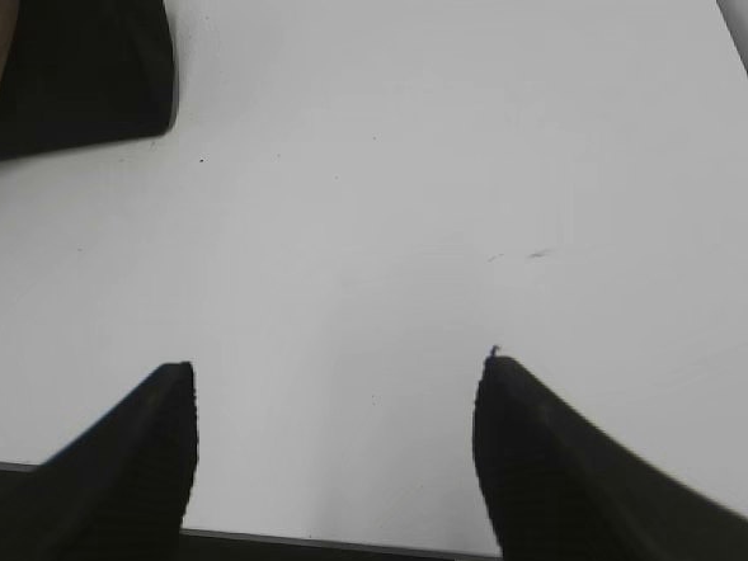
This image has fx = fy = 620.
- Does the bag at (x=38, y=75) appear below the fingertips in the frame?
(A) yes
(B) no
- (B) no
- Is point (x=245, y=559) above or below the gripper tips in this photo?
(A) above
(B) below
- (B) below
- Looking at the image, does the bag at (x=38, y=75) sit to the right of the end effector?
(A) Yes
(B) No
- (B) No
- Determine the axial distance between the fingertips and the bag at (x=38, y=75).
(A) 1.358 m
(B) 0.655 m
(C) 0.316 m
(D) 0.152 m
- (C) 0.316 m
